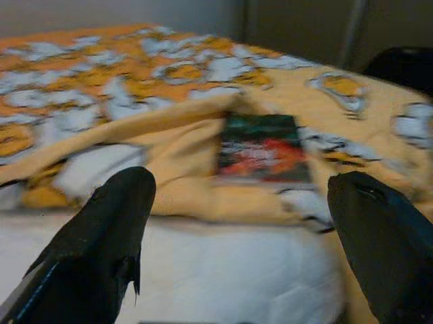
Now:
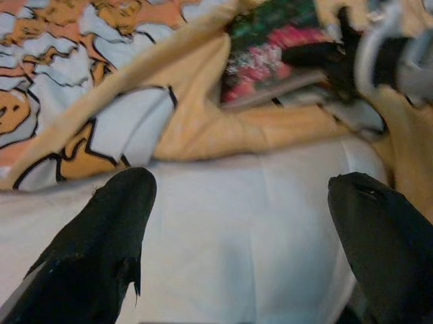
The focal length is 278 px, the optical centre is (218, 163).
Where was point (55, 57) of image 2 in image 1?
[72, 108]
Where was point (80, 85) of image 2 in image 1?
[77, 132]
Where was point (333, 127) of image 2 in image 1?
[283, 214]
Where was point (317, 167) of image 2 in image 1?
[261, 249]
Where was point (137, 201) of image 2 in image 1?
on the gripper
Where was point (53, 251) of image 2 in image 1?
on the gripper
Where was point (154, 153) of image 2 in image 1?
hidden
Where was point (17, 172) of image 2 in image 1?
out of view
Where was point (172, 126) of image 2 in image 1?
hidden
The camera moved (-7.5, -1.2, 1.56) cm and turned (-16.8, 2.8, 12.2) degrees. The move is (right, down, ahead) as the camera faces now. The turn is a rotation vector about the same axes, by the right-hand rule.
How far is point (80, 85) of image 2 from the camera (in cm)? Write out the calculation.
Match in image 1: (77, 132)
Lens distortion: small
Without the rotation = (77, 132) rotated by (16.8, -2.8, -12.2) degrees = (37, 79)
Shift in x = 37 − 80 = -43 px
Pixels from centre = 37 − 218 = -181 px
Depth = (focal length × move right − pixels from centre × move ahead) ÷ shift = (278 × (-7.5) − (-181) × 1.56) ÷ (-43) = (-2085 − (-282.36)) ÷ (-43) = -1802.64 ÷ (-43) = 41.9 cm
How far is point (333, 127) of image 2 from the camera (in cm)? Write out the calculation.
Match in image 1: (283, 214)
Lens distortion: small
Without the rotation = (283, 214) rotated by (16.8, -2.8, -12.2) degrees = (269, 119)
Shift in x = 269 − 333 = -64 px
Pixels from centre = 269 − 218 = 51 px
Depth = (focal length × move right − pixels from centre × move ahead) ÷ shift = (278 × (-7.5) − 51 × 1.56) ÷ (-64) = (-2085 − 79.56) ÷ (-64) = -2164.56 ÷ (-64) = 33.8 cm
